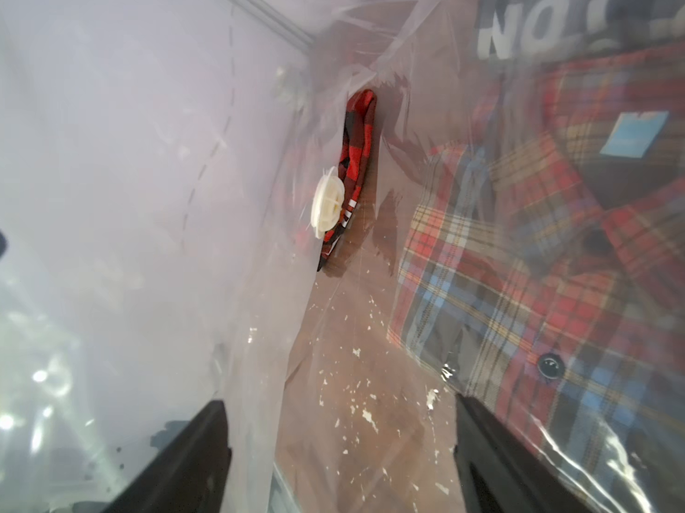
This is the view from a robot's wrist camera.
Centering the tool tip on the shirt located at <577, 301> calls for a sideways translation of 17.2 centimeters right.
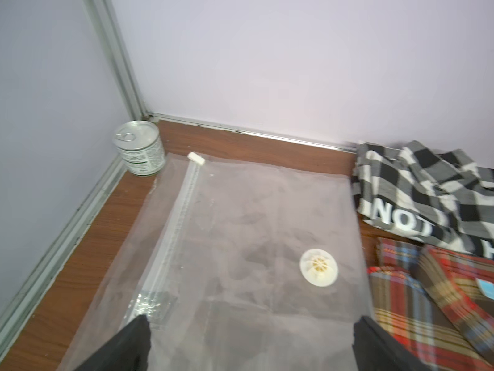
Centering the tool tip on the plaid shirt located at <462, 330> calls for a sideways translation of 26.4 centimeters right.
